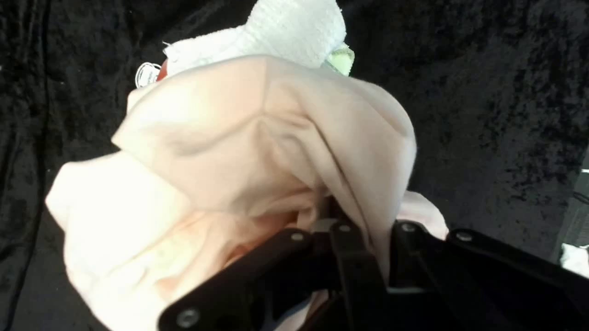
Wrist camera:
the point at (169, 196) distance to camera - 16.3 cm
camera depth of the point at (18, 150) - 29.1 cm
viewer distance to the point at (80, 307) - 31.6 cm
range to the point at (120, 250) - 16.1 cm
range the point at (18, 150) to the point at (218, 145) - 24.7 cm
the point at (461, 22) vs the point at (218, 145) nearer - the point at (218, 145)
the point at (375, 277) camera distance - 9.2 cm
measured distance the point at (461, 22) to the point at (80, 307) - 45.6 cm
